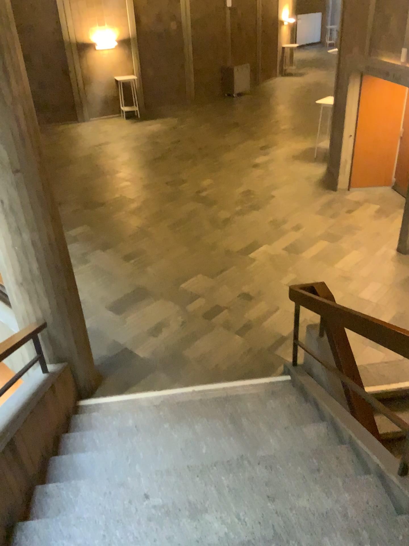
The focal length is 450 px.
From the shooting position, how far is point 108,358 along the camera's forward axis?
15.7ft

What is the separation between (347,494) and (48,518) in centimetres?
157

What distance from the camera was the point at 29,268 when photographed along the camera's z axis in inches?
135

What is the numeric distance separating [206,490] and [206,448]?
0.48m

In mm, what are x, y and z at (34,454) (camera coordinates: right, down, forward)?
(-1040, 1147, 2783)

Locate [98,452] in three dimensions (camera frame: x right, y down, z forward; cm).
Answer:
(-73, 127, 312)

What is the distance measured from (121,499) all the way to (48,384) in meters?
1.11

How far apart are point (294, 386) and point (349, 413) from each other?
0.86m

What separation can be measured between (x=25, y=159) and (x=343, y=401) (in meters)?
2.84

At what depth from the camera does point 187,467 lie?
9.17 feet

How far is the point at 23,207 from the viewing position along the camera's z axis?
3188 millimetres

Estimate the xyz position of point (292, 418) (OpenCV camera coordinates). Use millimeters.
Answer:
(651, 1113, 3348)

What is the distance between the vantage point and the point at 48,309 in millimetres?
3619

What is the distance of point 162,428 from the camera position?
3.41 metres

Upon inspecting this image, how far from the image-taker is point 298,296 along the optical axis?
3.62 m

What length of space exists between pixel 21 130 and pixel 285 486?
271cm

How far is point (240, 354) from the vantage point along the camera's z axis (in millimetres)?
4707

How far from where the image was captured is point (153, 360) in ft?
15.5
